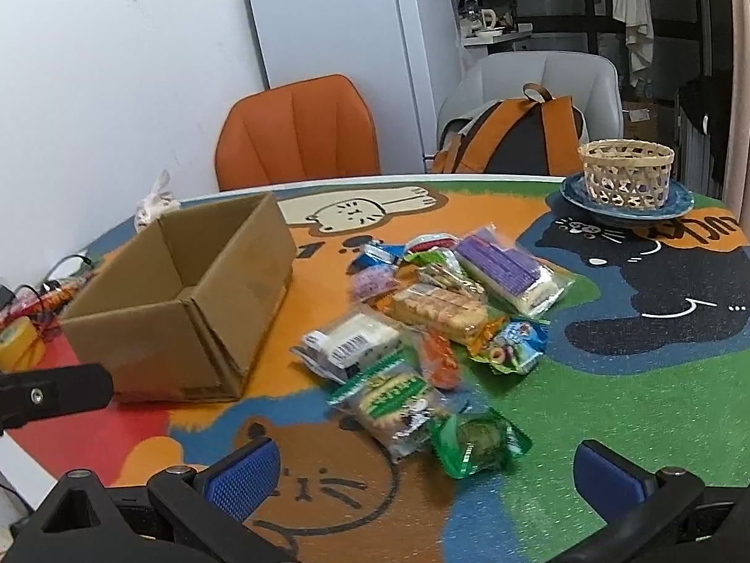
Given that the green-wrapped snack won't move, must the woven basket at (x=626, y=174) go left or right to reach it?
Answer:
left
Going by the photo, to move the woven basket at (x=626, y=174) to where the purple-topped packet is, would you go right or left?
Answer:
left
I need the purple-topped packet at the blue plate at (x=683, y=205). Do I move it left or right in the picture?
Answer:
right
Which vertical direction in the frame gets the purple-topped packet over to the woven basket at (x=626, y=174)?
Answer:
up
